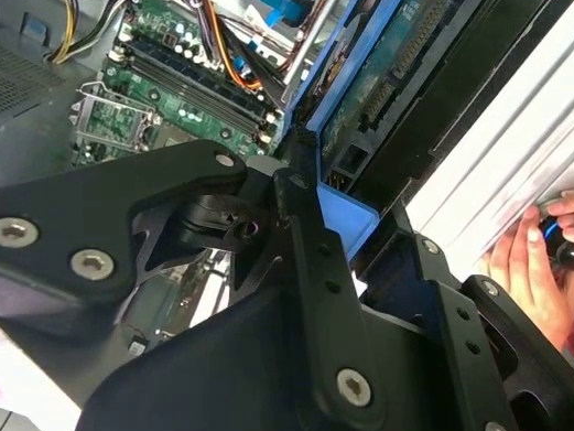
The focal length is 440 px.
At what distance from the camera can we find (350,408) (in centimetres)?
6.0

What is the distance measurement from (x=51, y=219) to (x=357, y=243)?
81 mm

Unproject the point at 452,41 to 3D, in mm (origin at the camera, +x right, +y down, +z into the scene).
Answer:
(41, -44, 105)

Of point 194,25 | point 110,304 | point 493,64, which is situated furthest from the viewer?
point 194,25

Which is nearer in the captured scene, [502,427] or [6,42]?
[502,427]

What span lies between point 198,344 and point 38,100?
35.1cm

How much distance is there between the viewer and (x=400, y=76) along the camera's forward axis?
113mm

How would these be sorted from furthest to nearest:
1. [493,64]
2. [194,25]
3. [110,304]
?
[194,25], [493,64], [110,304]

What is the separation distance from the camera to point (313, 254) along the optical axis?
3.41 inches

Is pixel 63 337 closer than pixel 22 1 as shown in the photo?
Yes

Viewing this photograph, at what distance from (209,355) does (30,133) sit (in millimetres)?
358

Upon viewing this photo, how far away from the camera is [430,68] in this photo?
11.0cm

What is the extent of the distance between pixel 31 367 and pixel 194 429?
25 millimetres

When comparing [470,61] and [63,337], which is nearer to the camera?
[63,337]

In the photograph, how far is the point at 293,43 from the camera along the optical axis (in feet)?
1.088

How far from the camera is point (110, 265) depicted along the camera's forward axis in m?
0.069

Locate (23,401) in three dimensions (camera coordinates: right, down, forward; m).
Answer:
(-0.038, 0.027, 0.066)

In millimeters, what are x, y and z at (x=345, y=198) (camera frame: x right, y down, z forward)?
(16, -5, 119)

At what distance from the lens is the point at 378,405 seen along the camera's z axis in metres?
0.062

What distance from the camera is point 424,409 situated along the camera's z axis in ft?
0.238

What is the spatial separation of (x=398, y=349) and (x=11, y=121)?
334 mm

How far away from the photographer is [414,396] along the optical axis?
0.074 meters

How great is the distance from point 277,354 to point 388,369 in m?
0.020
